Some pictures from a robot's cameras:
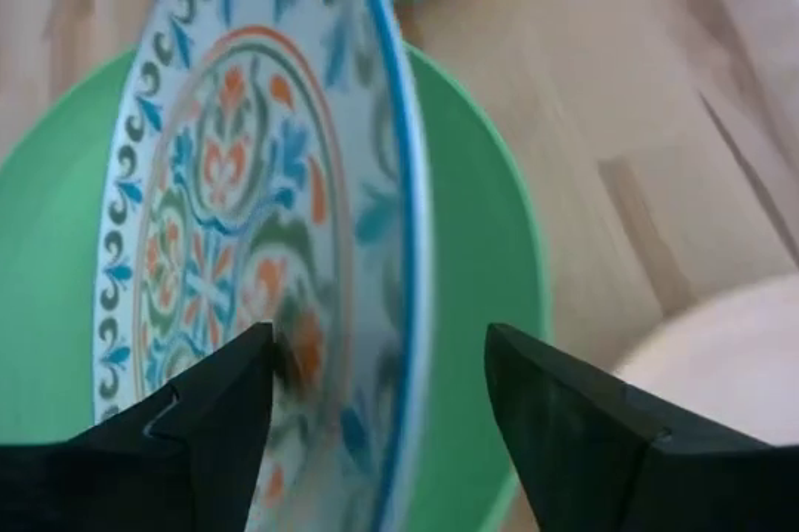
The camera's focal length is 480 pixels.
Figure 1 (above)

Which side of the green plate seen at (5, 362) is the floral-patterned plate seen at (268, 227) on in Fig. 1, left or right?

right

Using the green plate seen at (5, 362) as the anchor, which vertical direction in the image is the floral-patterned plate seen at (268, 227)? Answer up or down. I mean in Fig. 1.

up

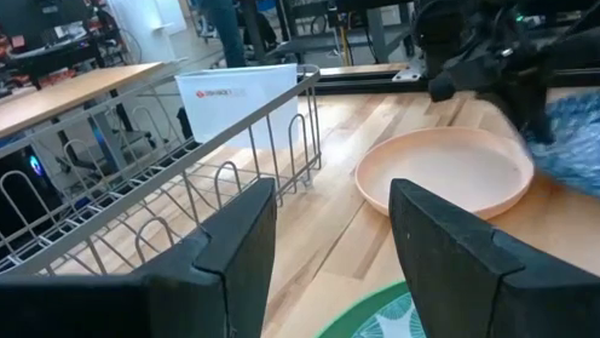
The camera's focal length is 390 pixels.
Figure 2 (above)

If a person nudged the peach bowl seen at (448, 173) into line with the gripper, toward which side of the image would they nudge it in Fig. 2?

left

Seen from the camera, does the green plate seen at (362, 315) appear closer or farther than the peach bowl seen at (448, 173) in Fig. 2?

closer

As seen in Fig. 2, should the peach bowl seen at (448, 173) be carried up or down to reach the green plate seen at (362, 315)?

down

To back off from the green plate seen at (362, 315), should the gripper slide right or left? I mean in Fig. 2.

left

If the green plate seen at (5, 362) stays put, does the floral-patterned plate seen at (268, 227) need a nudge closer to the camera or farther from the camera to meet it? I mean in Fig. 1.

farther

